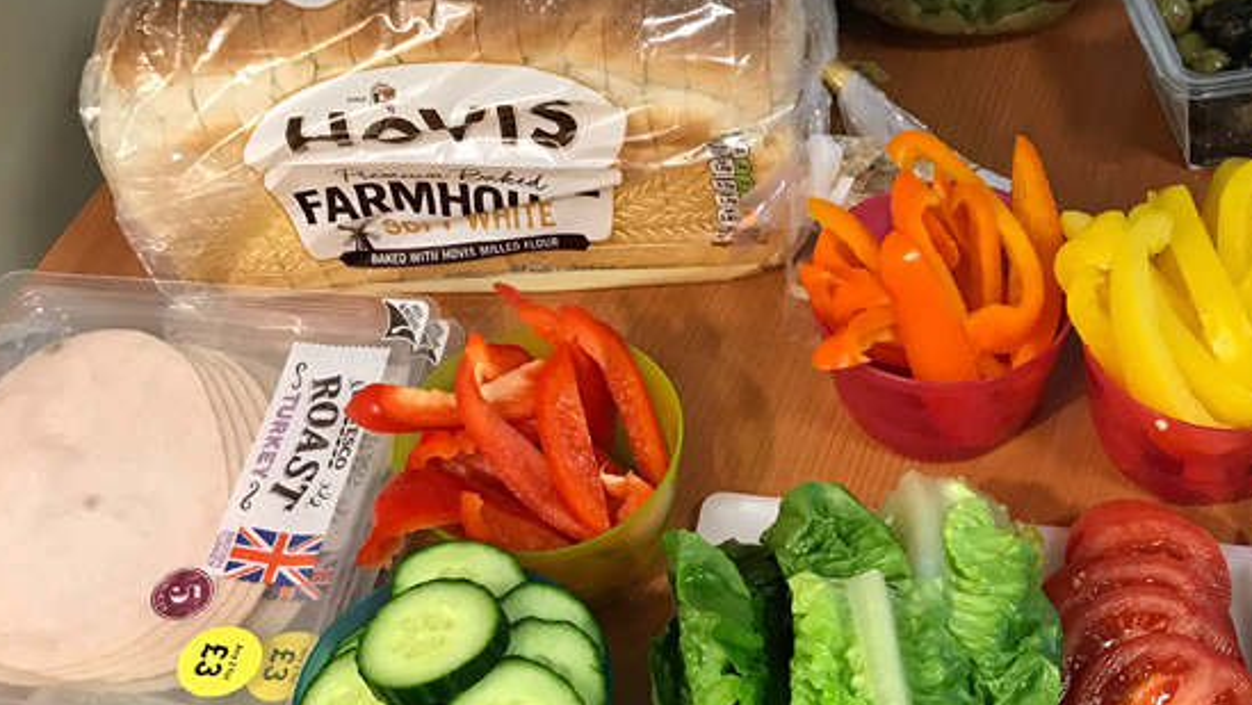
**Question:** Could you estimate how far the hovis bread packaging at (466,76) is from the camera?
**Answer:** roughly 67.8 cm

